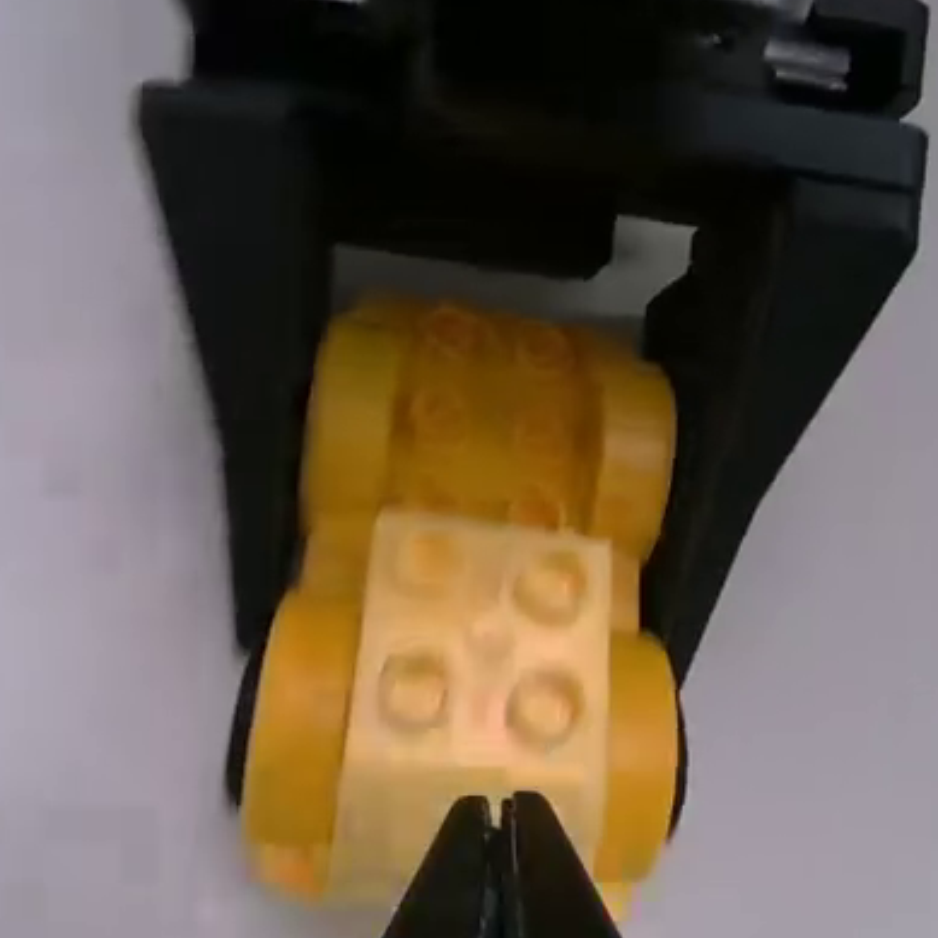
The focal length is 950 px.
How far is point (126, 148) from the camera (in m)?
0.193
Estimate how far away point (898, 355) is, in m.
0.204
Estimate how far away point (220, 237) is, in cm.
11.3
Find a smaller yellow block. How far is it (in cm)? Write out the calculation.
Location: (485, 623)
Edge pixels: (349, 700), (605, 733)
Apparent size = √((605 − 349)² + (733 − 700)²) = 258 px
Real size ≈ 3.3 cm
Depth = focal length × real size ÷ apparent size = 950 × 3.3 ÷ 258 = 12.2 cm
